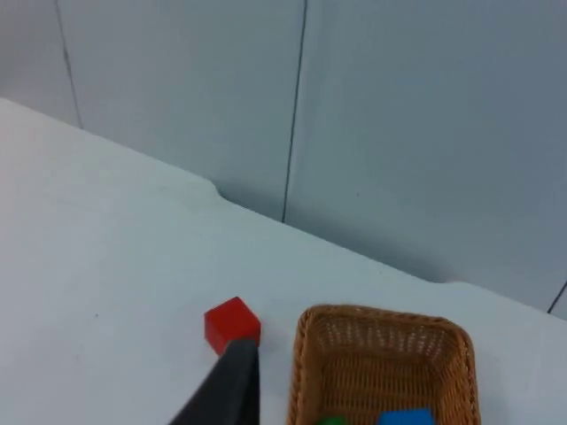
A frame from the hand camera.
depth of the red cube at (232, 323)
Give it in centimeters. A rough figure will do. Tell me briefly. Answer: The red cube at (232, 323) appears at a camera distance of 61 centimeters.
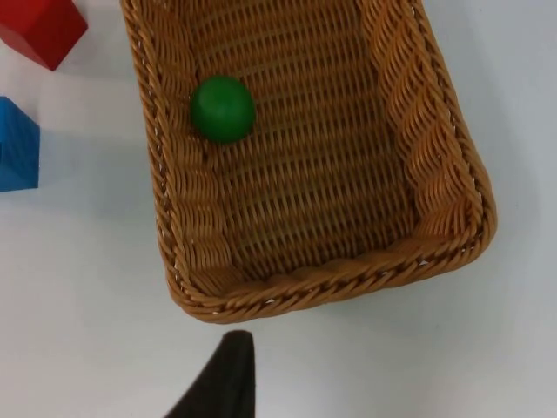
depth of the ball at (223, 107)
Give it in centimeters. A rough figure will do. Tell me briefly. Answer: The ball at (223, 107) appears at a camera distance of 34 centimeters.
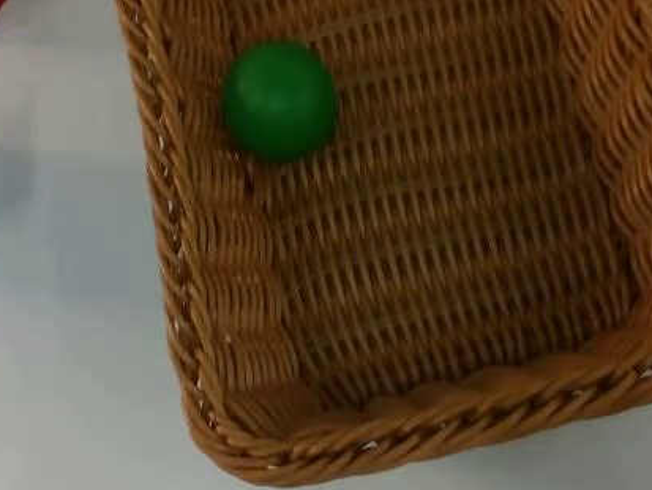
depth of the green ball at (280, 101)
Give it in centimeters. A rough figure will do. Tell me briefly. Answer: The green ball at (280, 101) appears at a camera distance of 35 centimeters.
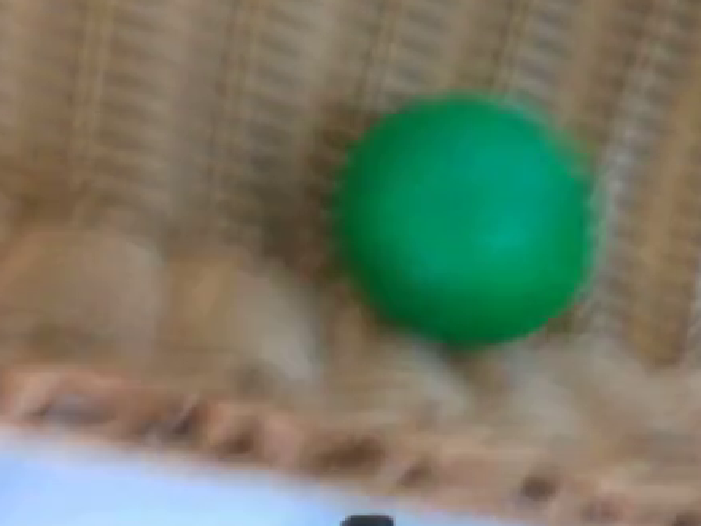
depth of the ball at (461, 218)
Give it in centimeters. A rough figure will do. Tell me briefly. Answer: The ball at (461, 218) appears at a camera distance of 15 centimeters.
